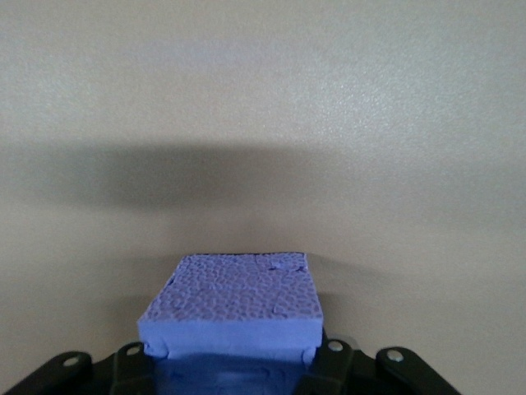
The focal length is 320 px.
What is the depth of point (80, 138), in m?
0.15
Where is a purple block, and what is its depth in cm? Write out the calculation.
Pixel: (247, 304)
Edges: (151, 302), (320, 308)
Span in the image = sqrt((320 - 151)**2 + (308 - 302)**2) = 169 px
Actual span ~ 6.3 cm
Depth = focal length * actual span / span in the image = 320 * 6.3 / 169 = 11.9 cm
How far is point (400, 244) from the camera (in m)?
0.15
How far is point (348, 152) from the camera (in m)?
0.14
